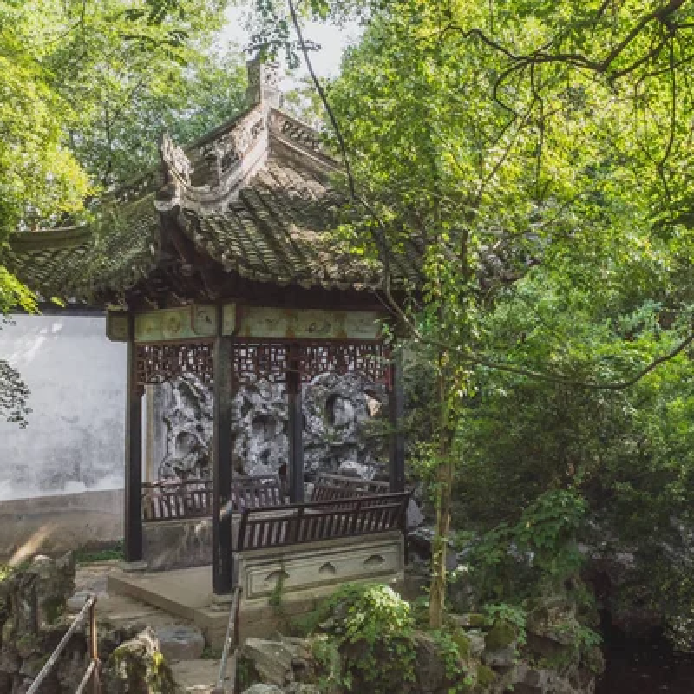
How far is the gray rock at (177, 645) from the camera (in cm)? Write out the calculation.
Endpoints: (158, 643), (205, 643)
True size ≈ 33.5 cm
Size in the image = 205 − 158 = 47 px
Focal length ≈ 830 px
Distance from the camera = focal length × true size ÷ size in the image = 830 × 33.5 ÷ 47 = 591.6 cm
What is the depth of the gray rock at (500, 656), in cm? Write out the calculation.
Endpoints: (482, 659), (518, 654)
True size ≈ 25.9 cm
Size in the image = √((518 − 482)² + (659 − 654)²) = 36 px
Distance from the camera = focal length × true size ÷ size in the image = 830 × 25.9 ÷ 36 = 597.1 cm
